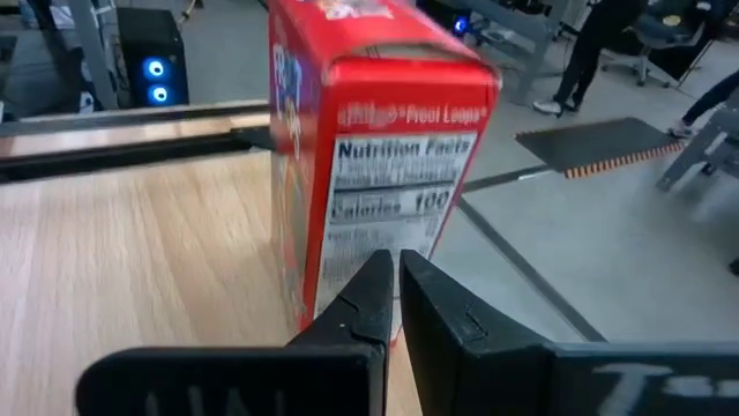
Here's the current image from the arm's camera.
line length the spot at pixel (67, 212) to the spot at pixel (674, 310) (m): 2.00
depth of the spot at pixel (678, 127) (m): 2.90
foreground pick, the spot at pixel (514, 52) vs the spot at pixel (67, 212): spot at pixel (67, 212)
range to the spot at pixel (674, 310) (m): 1.53
